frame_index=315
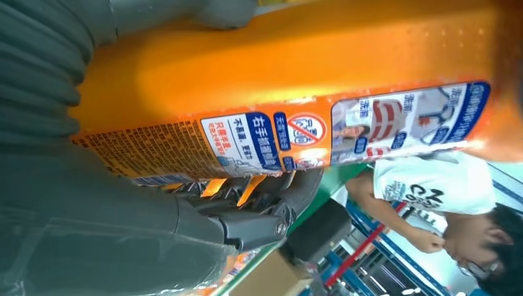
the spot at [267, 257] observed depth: 83cm
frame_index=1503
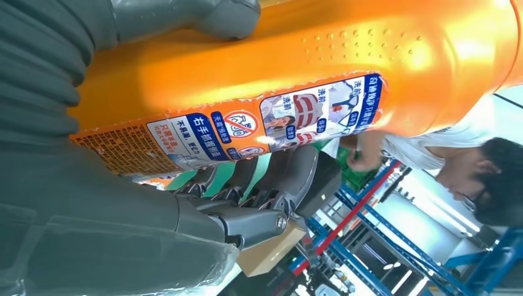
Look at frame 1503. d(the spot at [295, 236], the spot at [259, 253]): 13cm
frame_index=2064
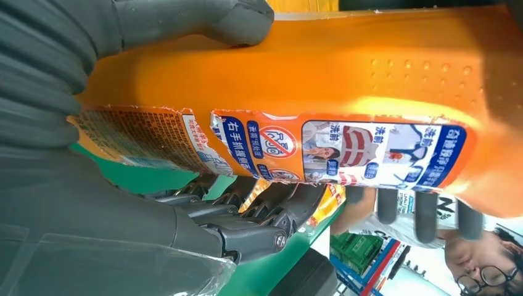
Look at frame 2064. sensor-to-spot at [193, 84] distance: 11cm
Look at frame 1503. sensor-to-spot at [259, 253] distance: 80cm
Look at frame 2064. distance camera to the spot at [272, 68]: 10cm
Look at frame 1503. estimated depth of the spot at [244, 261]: 80cm
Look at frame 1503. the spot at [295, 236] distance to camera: 85cm
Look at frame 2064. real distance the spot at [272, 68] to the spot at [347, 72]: 3cm
